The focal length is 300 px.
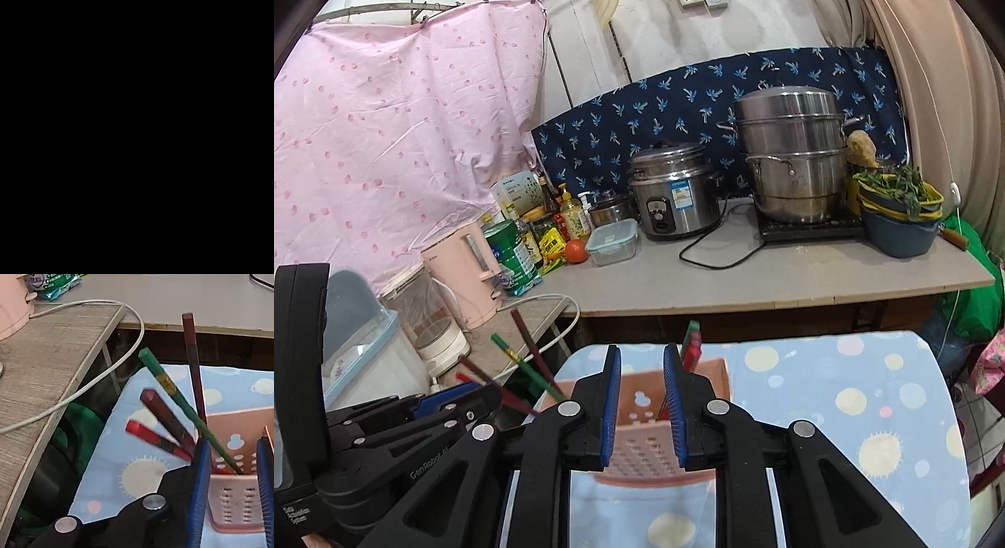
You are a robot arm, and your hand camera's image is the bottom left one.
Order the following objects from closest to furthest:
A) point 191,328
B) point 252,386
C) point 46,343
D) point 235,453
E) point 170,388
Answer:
1. point 191,328
2. point 170,388
3. point 235,453
4. point 252,386
5. point 46,343

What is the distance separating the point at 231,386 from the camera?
1.445ft

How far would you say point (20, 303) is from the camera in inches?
21.44

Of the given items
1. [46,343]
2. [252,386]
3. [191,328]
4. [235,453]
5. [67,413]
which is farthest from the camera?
[67,413]

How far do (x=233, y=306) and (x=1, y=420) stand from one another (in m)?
0.46

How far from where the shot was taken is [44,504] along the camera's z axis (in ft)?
1.90

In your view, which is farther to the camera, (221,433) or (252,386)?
(252,386)

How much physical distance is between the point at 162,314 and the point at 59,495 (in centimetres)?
43.2

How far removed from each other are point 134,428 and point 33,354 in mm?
410

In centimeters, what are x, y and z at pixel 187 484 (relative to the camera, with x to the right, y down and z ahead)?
(1.6, 2.5, 9.6)

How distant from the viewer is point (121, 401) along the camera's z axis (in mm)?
481

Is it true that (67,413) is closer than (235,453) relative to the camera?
No

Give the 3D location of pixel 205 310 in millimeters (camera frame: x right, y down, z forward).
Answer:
(125, -190, 524)

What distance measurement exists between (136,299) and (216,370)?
0.25m

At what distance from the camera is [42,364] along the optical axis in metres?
0.47

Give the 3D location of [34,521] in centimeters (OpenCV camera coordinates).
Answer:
(-22.7, 22.7, 56.0)

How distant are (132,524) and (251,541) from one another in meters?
0.27

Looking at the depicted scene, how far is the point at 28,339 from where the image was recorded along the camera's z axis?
52.8 cm

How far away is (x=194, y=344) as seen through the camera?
0.630 ft

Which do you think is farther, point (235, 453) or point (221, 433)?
point (235, 453)

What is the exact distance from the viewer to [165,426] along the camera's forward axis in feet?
0.50

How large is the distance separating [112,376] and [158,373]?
48.3cm

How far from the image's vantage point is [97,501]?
37.3 centimetres
